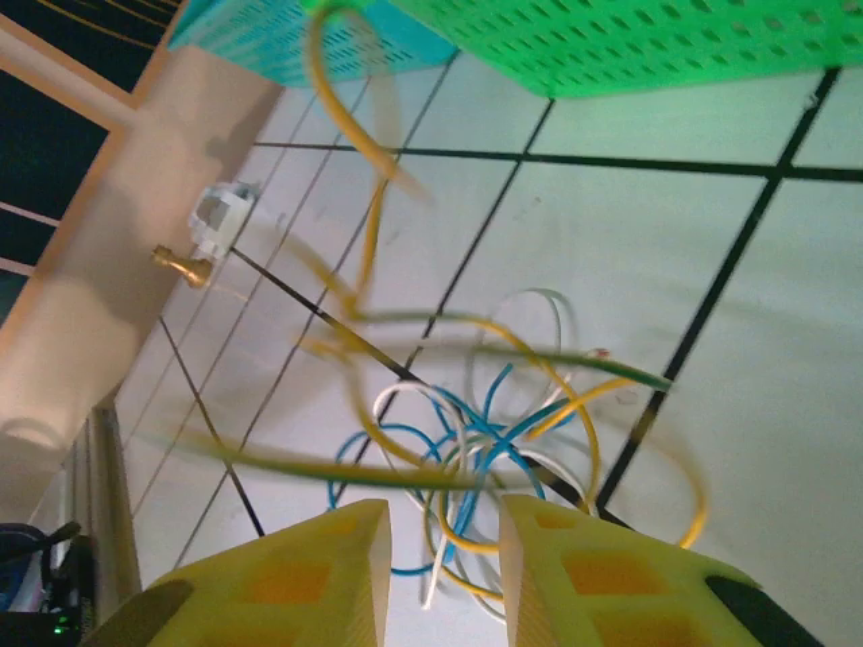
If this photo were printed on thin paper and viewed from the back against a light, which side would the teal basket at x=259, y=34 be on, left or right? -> Right.
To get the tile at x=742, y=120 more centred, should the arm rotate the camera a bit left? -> No.
